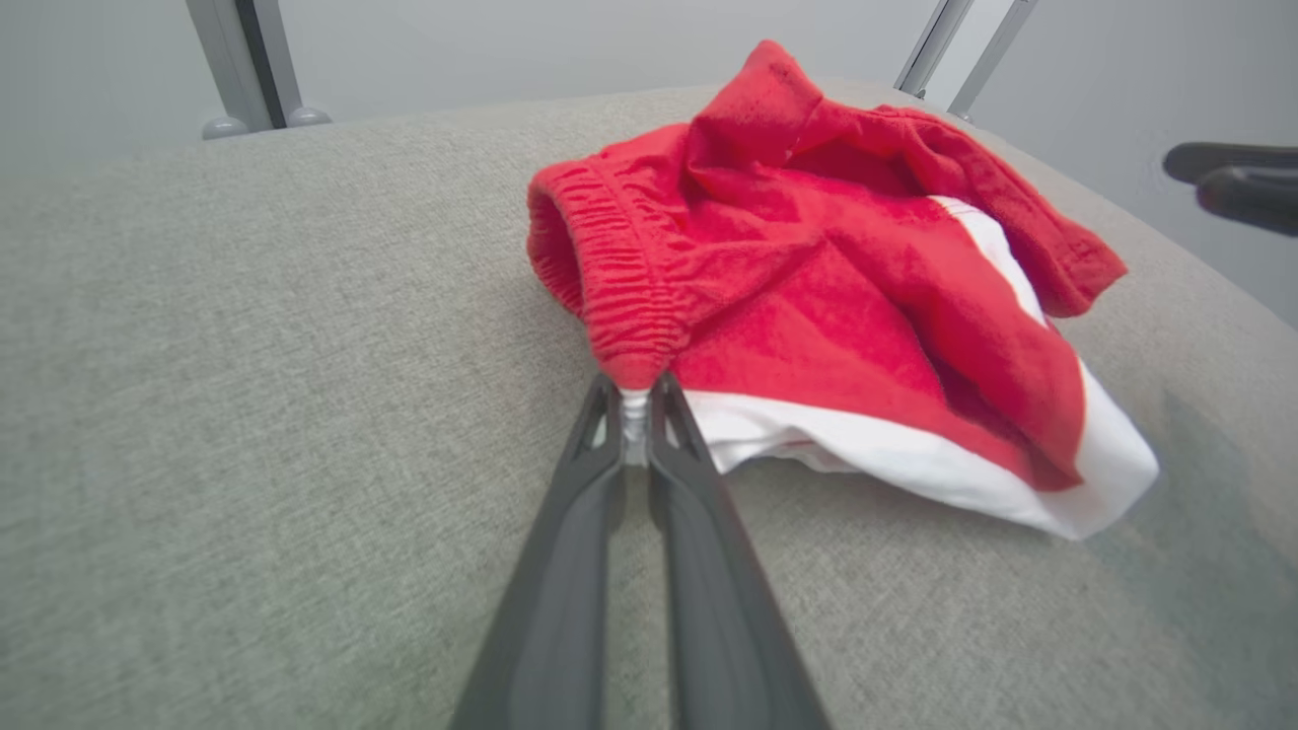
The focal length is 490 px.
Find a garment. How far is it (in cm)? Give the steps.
Position in the image: (795, 249)
Endpoints: (620, 143), (1129, 505)
Apparent span = √((1129 - 620)² + (505 - 143)²) = 625 px
Actual span ≈ 15.9 cm
Distance = focal length · actual span / apparent span = 490 · 15.9 / 625 = 12.5 cm
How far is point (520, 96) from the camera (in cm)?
57.0
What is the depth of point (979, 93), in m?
0.827
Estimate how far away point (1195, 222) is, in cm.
61.8
